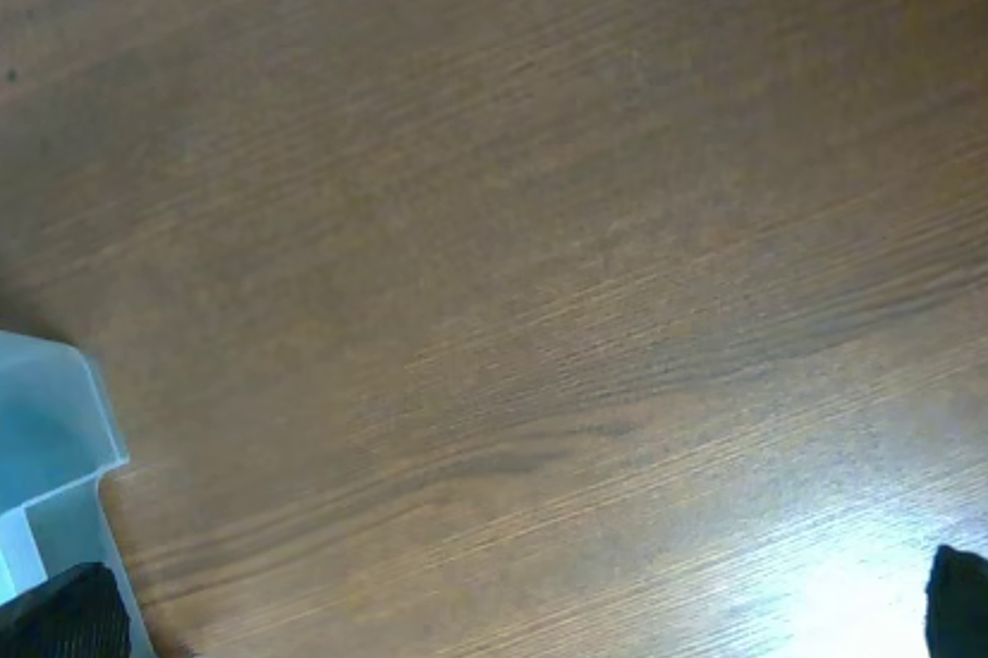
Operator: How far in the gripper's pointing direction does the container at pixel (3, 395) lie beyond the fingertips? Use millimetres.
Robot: 185
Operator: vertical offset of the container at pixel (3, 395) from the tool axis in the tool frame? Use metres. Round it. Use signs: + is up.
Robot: -0.08
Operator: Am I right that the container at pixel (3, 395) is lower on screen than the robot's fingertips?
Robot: no
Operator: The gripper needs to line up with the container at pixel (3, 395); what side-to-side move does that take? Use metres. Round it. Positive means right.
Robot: -0.19
